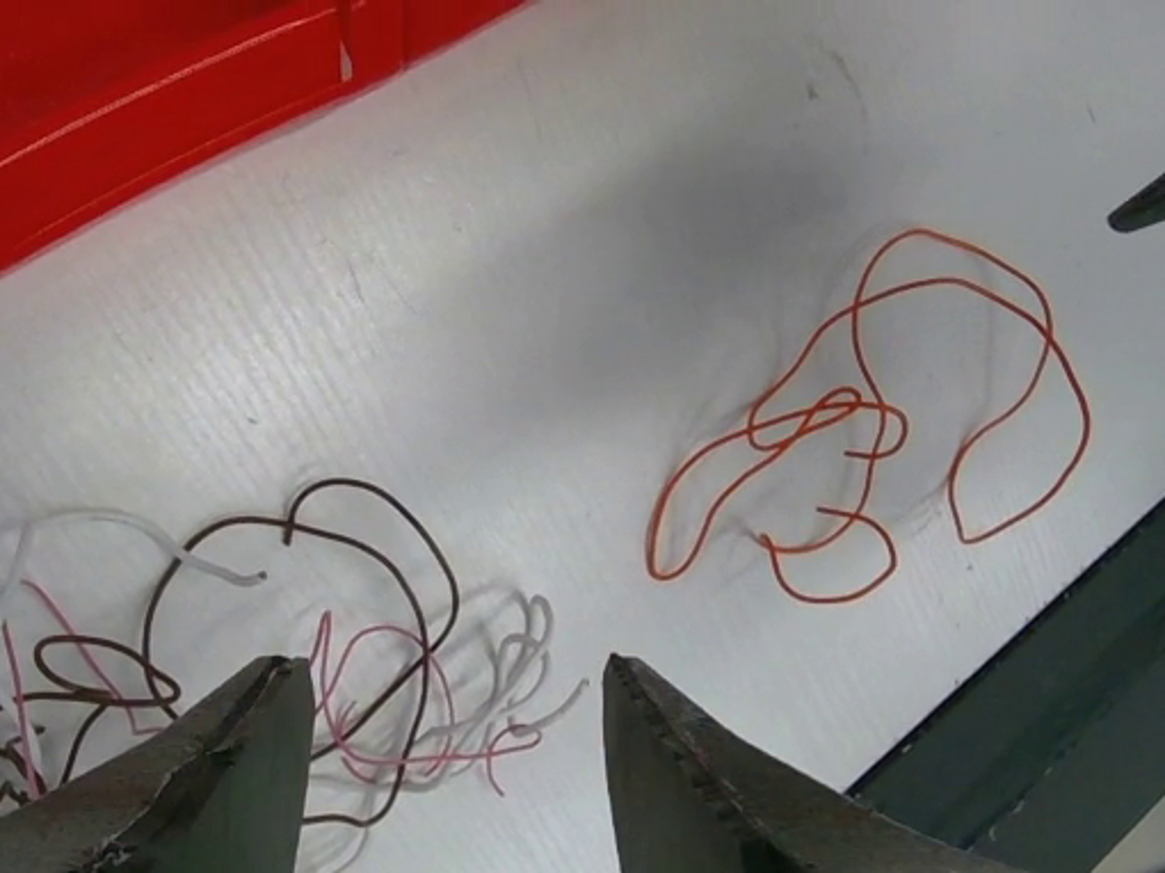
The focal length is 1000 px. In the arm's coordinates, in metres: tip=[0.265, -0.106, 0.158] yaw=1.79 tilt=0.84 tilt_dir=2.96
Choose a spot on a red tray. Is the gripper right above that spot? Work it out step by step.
Red tray: pixel (26, 108)
Spot straight below the gripper: (261, 566)
Gap right in the picture: about -0.056 m
Gap up in the picture: about 0.104 m
Picture right, in the arm's axes = (cos(yaw), sin(yaw)) = (cos(1.79), sin(1.79)) = (-0.217, 0.976)
Picture up, in the arm's axes = (-sin(yaw), cos(yaw)) = (-0.976, -0.217)
Move = gap right * picture right + gap up * picture up = -0.056 * (-0.217, 0.976) + 0.104 * (-0.976, -0.217) = (-0.089, -0.077) m
New position = tip + move = (0.265, -0.106) + (-0.089, -0.077) = (0.176, -0.183) m
Distance to move = sqrt((-0.089)^2 + (-0.077)^2) = 0.118 m
Lined up (within 0.02 m)? 0.118 >= 0.02, so no
